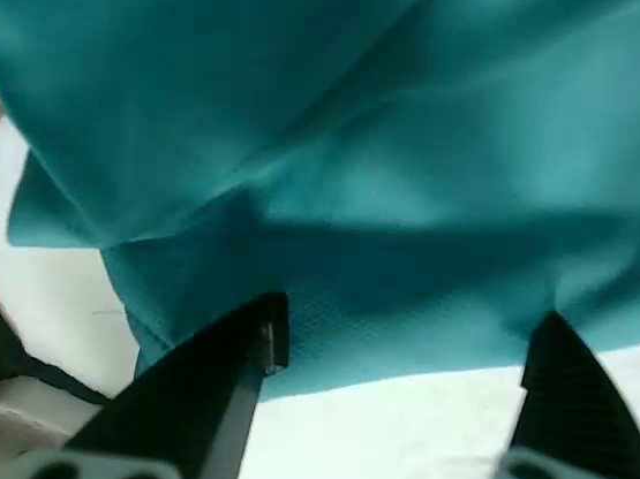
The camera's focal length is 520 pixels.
The point at (507, 390) is at a depth of 16.7 centimeters.
The point at (283, 347) appears at a camera distance of 13.0 centimeters.
The camera sees the point at (283, 210) at a depth of 12.9 centimeters.
In this image, the depth of the point at (202, 251) is roughly 13.8 centimeters.
